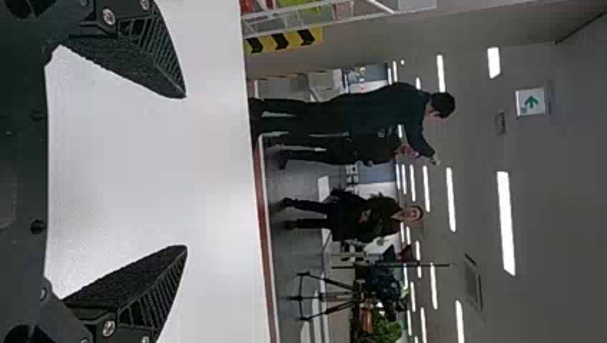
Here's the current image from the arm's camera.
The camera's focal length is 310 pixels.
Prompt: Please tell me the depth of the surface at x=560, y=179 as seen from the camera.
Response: roughly 2.76 m

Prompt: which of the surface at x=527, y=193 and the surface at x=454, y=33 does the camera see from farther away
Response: the surface at x=527, y=193

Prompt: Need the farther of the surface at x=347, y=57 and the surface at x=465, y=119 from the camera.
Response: the surface at x=465, y=119

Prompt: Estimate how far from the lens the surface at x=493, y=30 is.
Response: roughly 2.30 m

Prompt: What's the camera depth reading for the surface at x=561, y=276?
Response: roughly 2.88 m

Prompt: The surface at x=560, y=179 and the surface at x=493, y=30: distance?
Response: roughly 1.50 m

